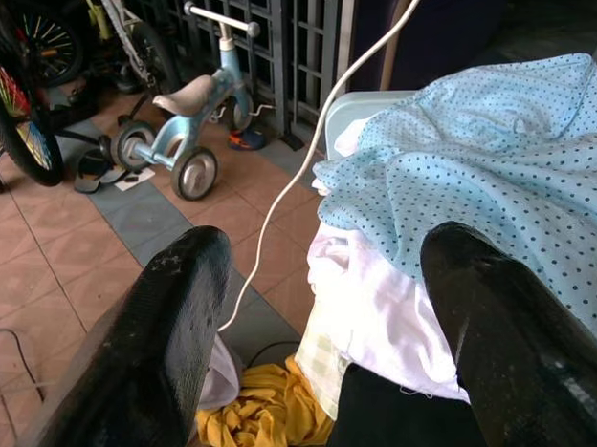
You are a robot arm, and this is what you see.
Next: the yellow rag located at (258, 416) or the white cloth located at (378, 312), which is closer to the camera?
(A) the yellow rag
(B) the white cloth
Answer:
B
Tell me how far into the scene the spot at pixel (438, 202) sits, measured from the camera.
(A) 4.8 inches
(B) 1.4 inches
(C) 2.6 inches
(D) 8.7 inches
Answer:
D
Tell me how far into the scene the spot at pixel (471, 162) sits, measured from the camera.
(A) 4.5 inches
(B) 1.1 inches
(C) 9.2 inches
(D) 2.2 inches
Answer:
C
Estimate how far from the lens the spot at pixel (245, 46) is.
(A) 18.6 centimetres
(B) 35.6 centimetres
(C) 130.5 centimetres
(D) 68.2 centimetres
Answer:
C
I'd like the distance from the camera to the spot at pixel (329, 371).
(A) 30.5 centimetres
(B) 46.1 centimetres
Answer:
A
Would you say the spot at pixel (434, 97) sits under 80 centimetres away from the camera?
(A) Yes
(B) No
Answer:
A
